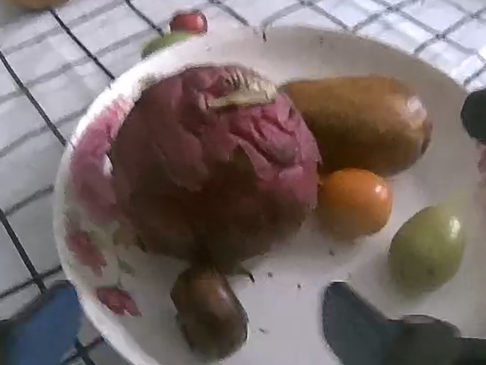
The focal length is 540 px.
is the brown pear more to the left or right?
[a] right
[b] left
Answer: a
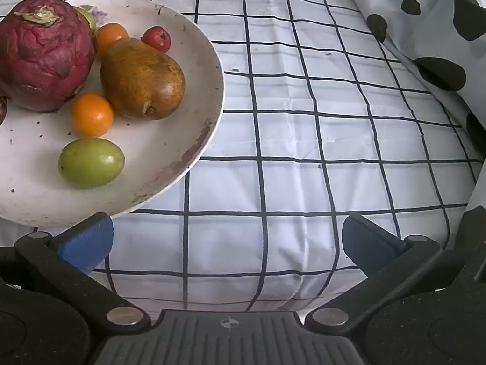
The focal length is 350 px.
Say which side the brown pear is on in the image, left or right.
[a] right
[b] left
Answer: b
